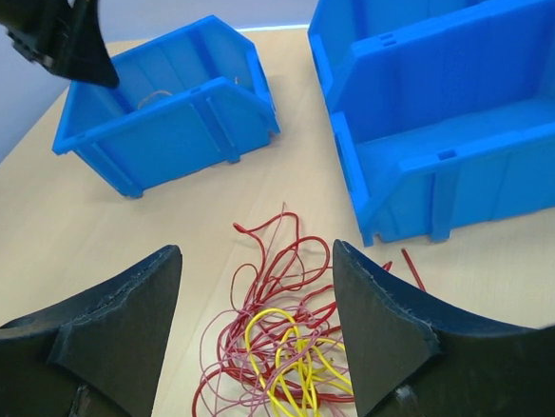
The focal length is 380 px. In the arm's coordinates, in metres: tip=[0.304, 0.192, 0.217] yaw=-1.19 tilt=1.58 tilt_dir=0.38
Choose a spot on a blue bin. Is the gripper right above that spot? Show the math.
Blue bin: pixel (189, 108)
Where the gripper would land: (337, 376)
Offset right in the picture ≈ -0.105 m
Offset up in the picture ≈ 0.246 m
Picture right, in the arm's axes = (cos(yaw), sin(yaw)) = (cos(-1.19), sin(-1.19)) = (0.372, -0.928)
Picture up, in the arm's axes = (-sin(yaw), cos(yaw)) = (0.928, 0.372)
Move = offset right * picture right + offset up * picture up = -0.105 * (0.372, -0.928) + 0.246 * (0.928, 0.372) = (0.189, 0.189) m
Target = tip + move = (0.304, 0.192) + (0.189, 0.189) = (0.493, 0.381) m
Distance to move = sqrt(0.189^2 + 0.189^2) = 0.267 m
Lined up (within 0.02 m)? 0.267 >= 0.02, so no
